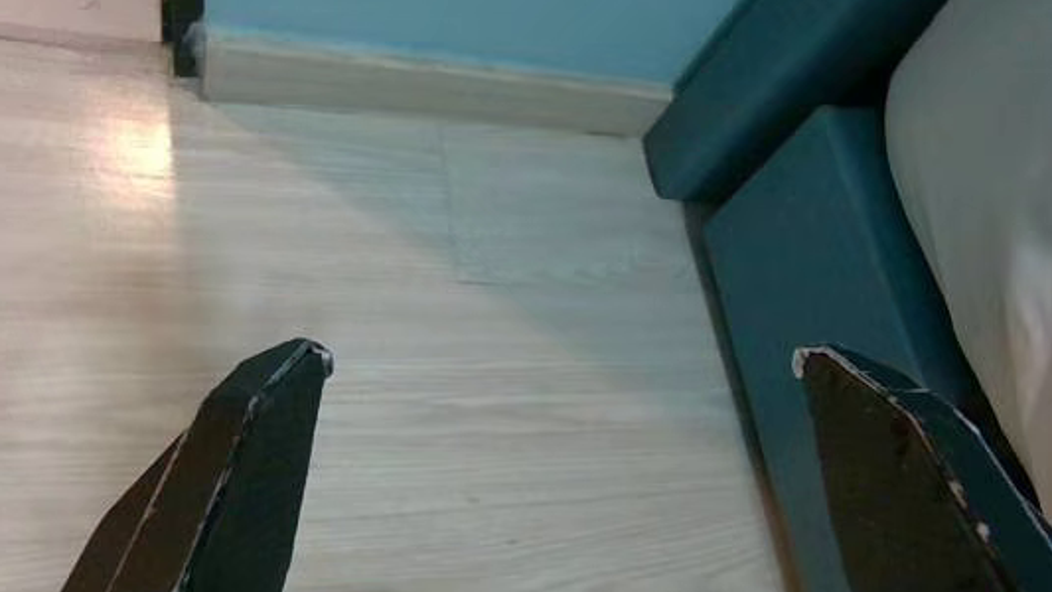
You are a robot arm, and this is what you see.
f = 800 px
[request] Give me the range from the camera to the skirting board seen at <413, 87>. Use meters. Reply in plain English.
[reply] The distance between the lens and the skirting board seen at <413, 87> is 0.762 meters.
